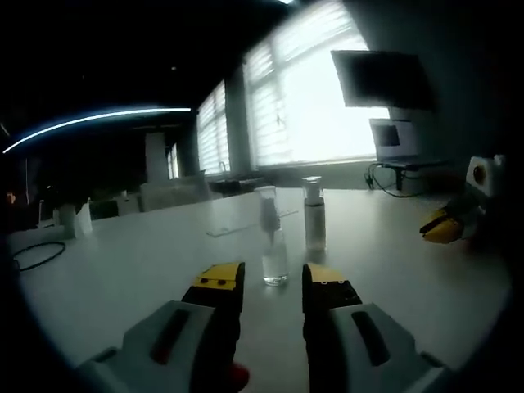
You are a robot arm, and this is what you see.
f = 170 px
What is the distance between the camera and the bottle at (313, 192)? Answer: Roughly 0.257 meters.
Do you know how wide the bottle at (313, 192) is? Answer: Maybe 0.030 meters.
